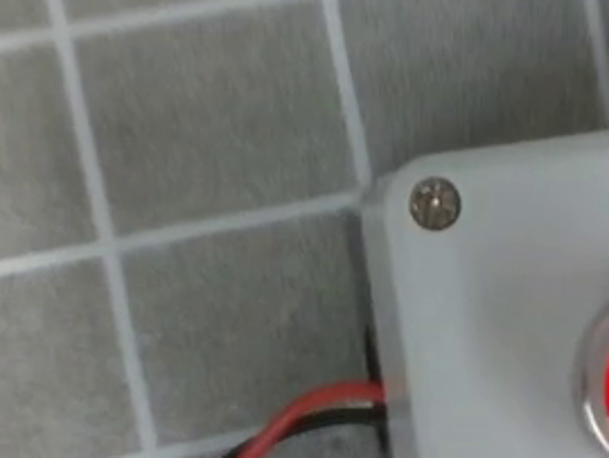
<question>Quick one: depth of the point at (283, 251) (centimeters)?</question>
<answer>24.8 centimeters</answer>
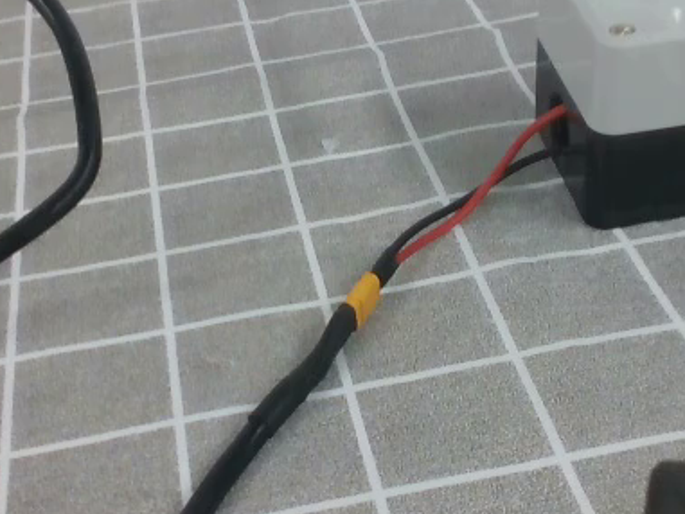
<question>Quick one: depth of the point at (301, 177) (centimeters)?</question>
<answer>39.1 centimeters</answer>
